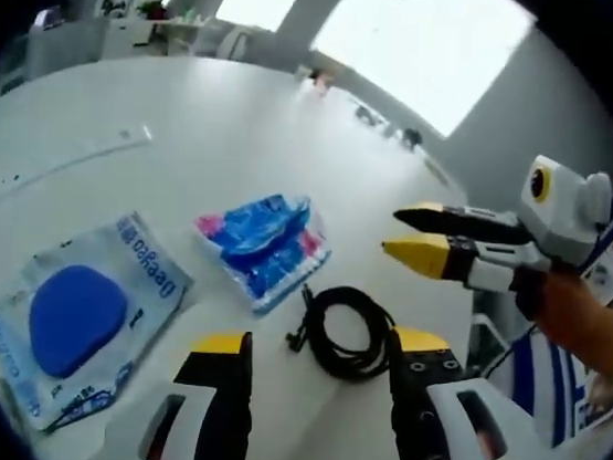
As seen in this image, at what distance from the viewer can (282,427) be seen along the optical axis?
0.456ft

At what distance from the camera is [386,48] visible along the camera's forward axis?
1.62 meters

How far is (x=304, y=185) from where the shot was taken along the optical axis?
376 mm

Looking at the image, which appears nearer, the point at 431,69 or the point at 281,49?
the point at 431,69

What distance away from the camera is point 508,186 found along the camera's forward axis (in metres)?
1.40

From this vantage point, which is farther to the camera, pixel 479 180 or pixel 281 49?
pixel 281 49

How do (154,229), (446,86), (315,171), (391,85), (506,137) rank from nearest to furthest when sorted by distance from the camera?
(154,229)
(315,171)
(506,137)
(446,86)
(391,85)

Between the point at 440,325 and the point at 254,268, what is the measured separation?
300 millimetres

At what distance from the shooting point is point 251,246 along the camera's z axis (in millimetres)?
212

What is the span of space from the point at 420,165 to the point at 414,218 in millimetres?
936

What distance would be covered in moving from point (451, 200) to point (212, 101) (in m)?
0.95

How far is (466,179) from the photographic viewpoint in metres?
1.65

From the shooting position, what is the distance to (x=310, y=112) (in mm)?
675

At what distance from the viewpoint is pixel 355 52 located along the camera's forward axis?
1.81 m

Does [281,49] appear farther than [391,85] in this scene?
Yes

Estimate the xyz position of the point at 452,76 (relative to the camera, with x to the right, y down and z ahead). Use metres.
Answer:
(1.229, -1.319, 1.395)

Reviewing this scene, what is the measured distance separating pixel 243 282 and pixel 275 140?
0.33m

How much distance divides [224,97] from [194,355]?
0.56 metres

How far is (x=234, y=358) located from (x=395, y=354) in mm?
67

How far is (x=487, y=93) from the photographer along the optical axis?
125.0 centimetres

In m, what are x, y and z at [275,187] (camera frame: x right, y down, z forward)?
(-0.045, -0.062, 0.336)

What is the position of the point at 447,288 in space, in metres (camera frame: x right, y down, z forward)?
(0.277, 0.114, 0.391)

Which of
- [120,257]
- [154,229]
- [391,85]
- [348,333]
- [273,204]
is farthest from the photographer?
[391,85]
